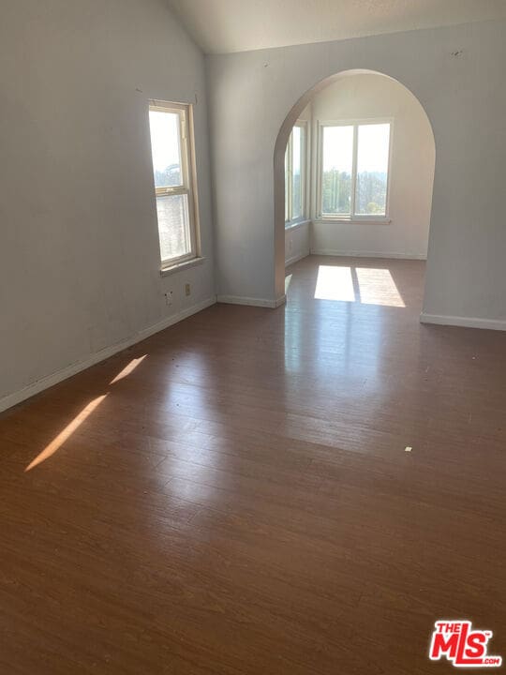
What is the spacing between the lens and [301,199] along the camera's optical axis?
8320mm

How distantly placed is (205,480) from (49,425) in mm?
1184

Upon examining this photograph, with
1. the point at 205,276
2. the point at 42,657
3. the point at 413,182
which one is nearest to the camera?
the point at 42,657

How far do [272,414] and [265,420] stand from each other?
0.28 feet

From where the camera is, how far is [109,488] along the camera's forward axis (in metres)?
2.48

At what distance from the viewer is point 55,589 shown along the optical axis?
74.7 inches

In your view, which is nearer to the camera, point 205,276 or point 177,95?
point 177,95

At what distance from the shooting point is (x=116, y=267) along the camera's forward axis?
419 cm

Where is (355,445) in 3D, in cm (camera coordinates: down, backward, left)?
(60, -283, -57)

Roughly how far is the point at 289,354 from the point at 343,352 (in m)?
0.46

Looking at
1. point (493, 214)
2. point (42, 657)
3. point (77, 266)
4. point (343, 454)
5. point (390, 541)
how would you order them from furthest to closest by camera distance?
point (493, 214)
point (77, 266)
point (343, 454)
point (390, 541)
point (42, 657)

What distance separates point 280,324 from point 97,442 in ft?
8.17

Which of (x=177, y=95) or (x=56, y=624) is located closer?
(x=56, y=624)

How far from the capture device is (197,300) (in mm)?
5473

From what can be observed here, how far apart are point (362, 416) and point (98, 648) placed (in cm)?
198

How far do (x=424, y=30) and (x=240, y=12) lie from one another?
1.57m

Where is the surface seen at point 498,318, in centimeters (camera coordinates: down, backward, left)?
(-18, -471, -228)

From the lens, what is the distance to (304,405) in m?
3.31

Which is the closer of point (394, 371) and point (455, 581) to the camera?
point (455, 581)

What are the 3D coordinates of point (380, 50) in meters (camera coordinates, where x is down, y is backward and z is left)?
(-2.50, -4.42, -1.11)

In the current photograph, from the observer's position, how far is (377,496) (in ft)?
7.88

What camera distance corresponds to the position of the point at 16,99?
3141 millimetres

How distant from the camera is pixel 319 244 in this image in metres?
8.61
